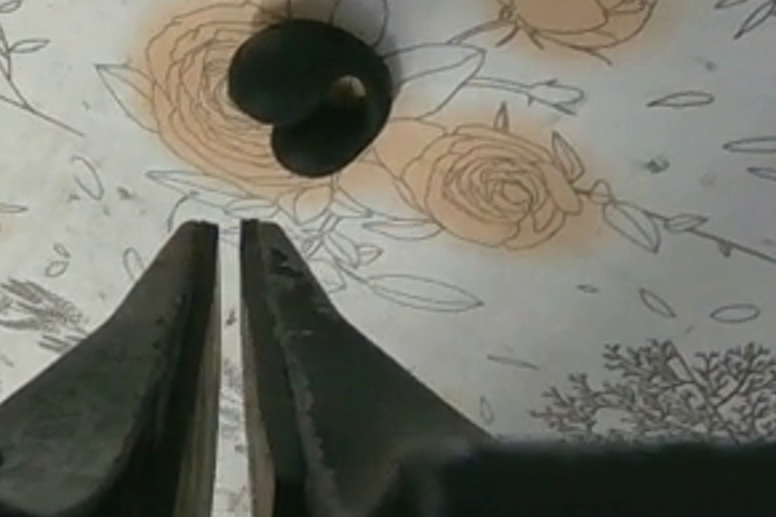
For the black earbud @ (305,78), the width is 1.9 cm.
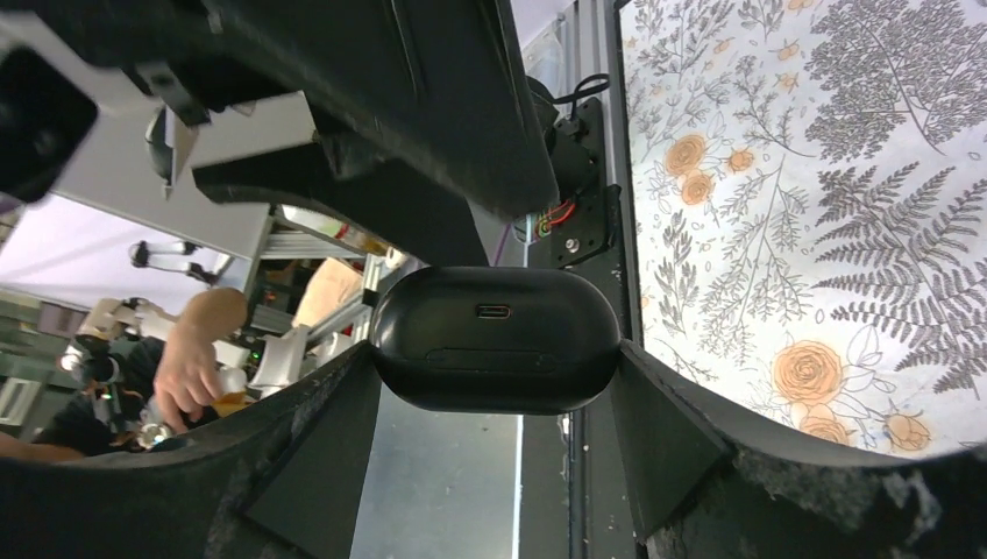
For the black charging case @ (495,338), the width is 3.7 cm.
